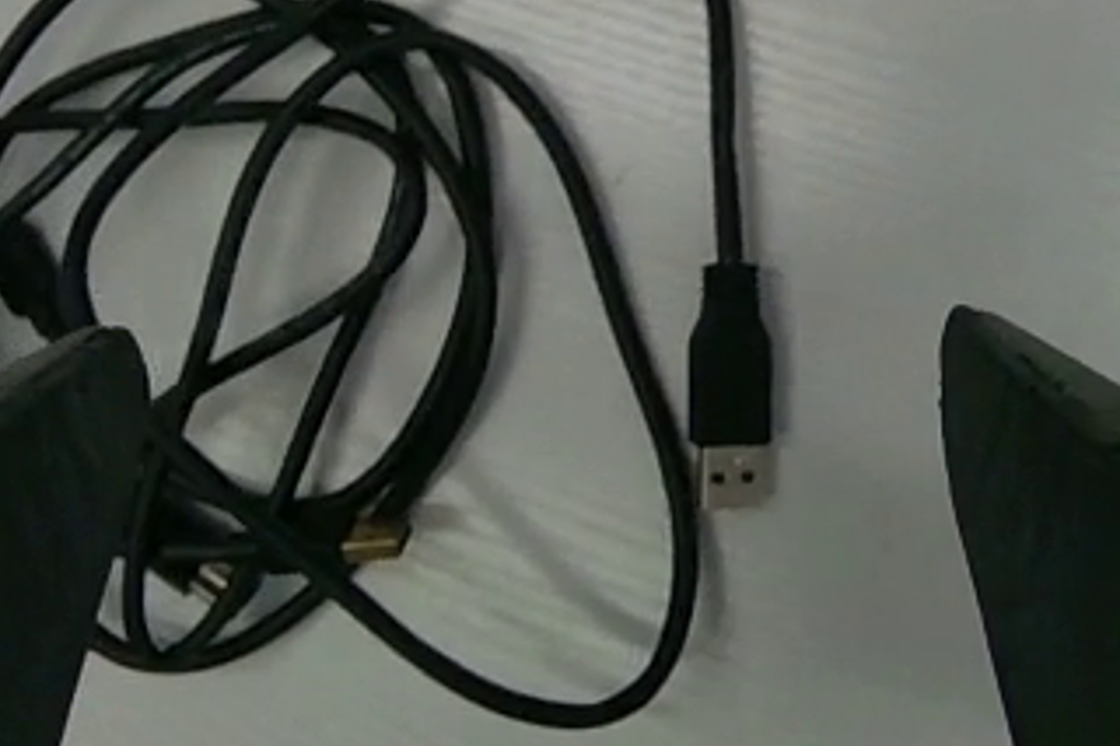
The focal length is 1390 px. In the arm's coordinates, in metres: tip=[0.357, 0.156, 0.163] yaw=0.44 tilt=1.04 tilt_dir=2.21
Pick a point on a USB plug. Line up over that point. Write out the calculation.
USB plug: pixel (733, 369)
Where the gripper would land: (784, 349)
Offset right in the image ≈ -0.009 m
Offset up in the image ≈ -0.005 m
Image right, in the arm's axes = (cos(yaw), sin(yaw)) = (cos(0.44), sin(0.44)) = (0.905, 0.426)
Image up, in the arm's axes = (-sin(yaw), cos(yaw)) = (-0.426, 0.905)
Move = offset right × image right + offset up × image up = -0.009 × (0.905, 0.426) + (-0.005) × (-0.426, 0.905) = (-0.006, -0.008) m
Goal = tip + move = (0.357, 0.156) + (-0.006, -0.008) = (0.351, 0.148) m
Distance to move = √((-0.006)² + (-0.008)²) = 0.010 m
Lined up to begin with (within 0.02 m)? 0.010 < 0.02, so yes
